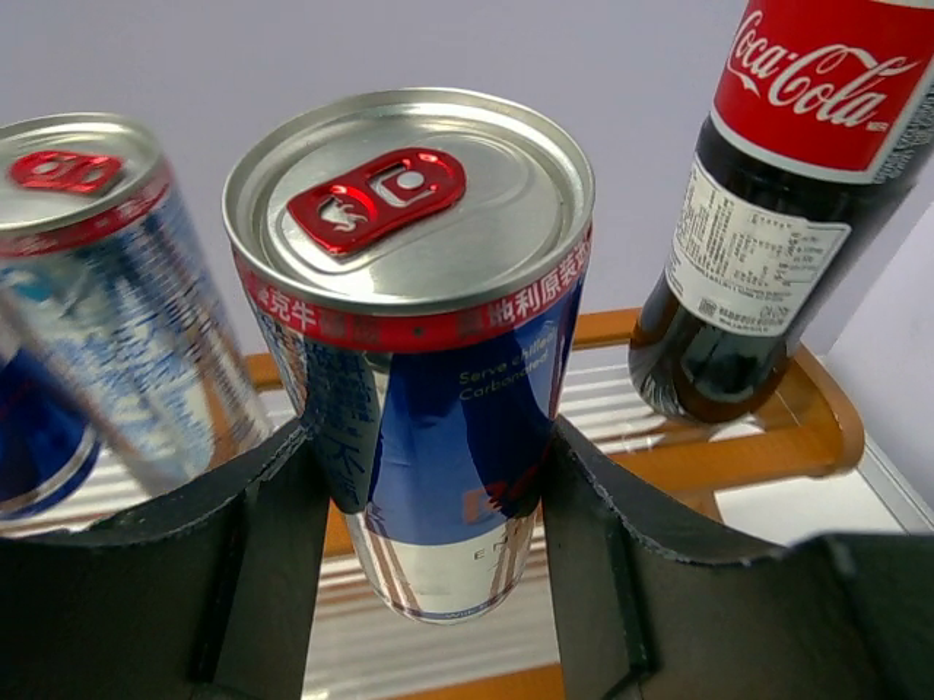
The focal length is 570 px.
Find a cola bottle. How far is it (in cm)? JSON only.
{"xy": [815, 139], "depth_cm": 15.4}
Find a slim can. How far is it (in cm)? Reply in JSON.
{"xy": [50, 445], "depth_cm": 20.3}
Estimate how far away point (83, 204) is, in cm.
12.7
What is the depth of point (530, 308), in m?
0.075
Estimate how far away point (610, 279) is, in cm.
52.1
